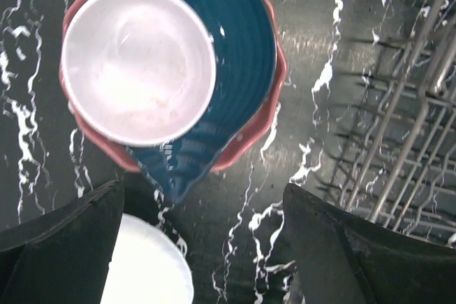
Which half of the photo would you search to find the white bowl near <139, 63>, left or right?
left

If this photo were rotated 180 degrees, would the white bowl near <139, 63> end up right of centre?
yes

